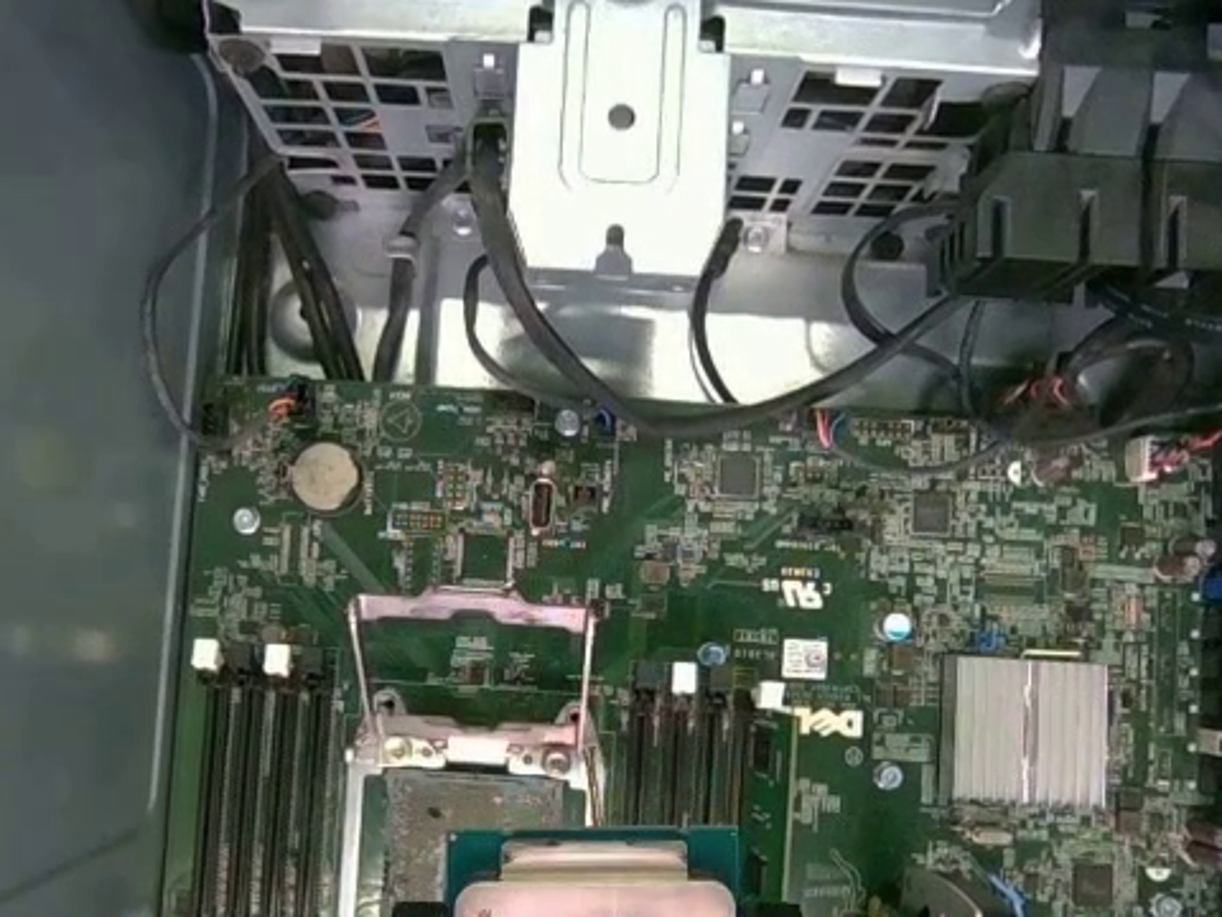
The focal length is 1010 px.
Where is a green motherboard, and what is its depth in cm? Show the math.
Pixel: (905, 676)
Opposite edges: (176, 711), (1191, 738)
Size in pixels = √((1191 - 176)² + (738 - 711)²) = 1015 px
Real size ≈ 29.9 cm
Distance = focal length × real size / size in pixels = 1010 × 29.9 / 1015 = 29.8 cm
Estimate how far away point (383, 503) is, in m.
0.30
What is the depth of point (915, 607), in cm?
29.8
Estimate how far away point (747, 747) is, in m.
0.29
